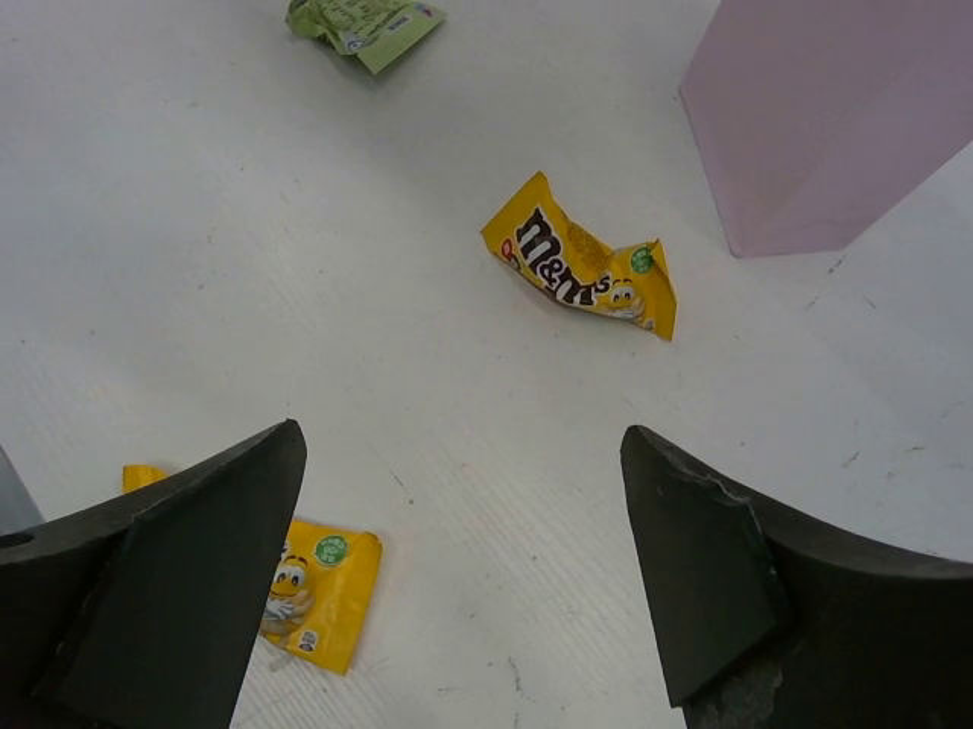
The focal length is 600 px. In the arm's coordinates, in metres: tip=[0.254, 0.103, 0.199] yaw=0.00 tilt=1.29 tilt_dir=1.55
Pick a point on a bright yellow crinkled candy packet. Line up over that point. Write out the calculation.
Bright yellow crinkled candy packet: at (624, 284)
Spot straight below the gripper: (446, 538)
Gap right in the image ≈ 0.096 m
Gap up in the image ≈ 0.138 m
Image right, in the arm's axes = (cos(yaw), sin(yaw)) = (cos(0.00), sin(0.00)) = (1.000, 0.000)
Image up, in the arm's axes = (-sin(yaw), cos(yaw)) = (0.000, 1.000)
Move = gap right · image right + gap up · image up = 0.096 · (1.000, 0.000) + 0.138 · (0.000, 1.000) = (0.096, 0.138) m
Goal = tip + move = (0.254, 0.103) + (0.096, 0.138) = (0.350, 0.241) m
Length of the move = √(0.096² + 0.138²) = 0.168 m
Lined up before the move (within 0.02 m)? 0.168 ≥ 0.02, so no
